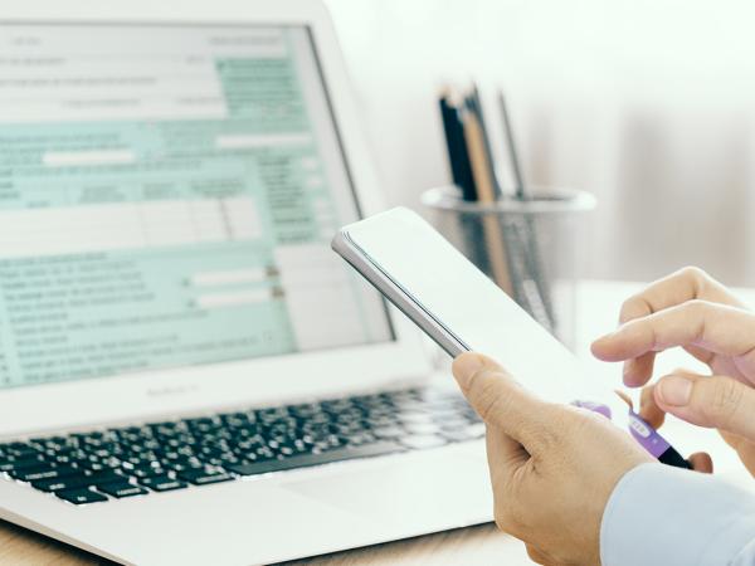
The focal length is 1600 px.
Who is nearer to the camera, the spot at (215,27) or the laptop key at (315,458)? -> laptop key at (315,458)
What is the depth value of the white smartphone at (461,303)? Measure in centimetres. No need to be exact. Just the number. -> 67
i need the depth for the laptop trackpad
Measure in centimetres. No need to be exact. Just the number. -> 69
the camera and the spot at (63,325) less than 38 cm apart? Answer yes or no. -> No.
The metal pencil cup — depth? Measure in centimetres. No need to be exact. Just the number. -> 93
